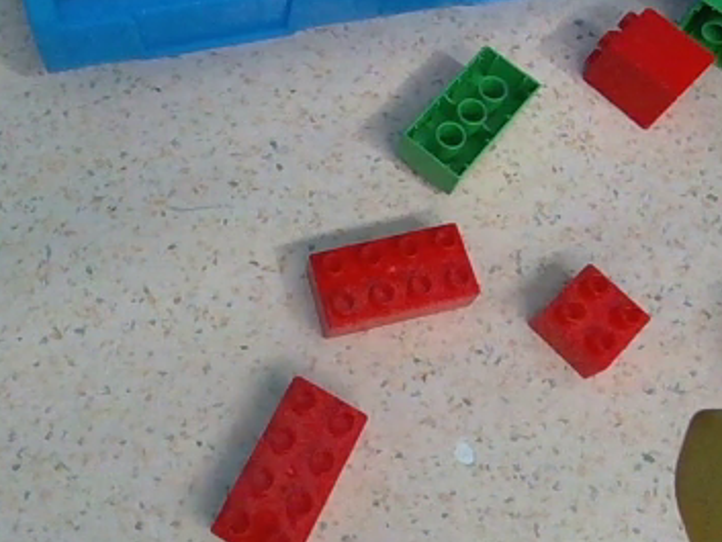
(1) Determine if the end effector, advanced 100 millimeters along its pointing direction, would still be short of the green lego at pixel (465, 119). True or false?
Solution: True
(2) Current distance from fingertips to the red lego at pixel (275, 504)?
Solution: 0.210 meters
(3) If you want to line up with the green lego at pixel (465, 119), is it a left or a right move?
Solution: Right
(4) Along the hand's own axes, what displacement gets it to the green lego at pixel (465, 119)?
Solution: Right by 0.084 meters; down by 0.075 meters; forward by 0.265 meters
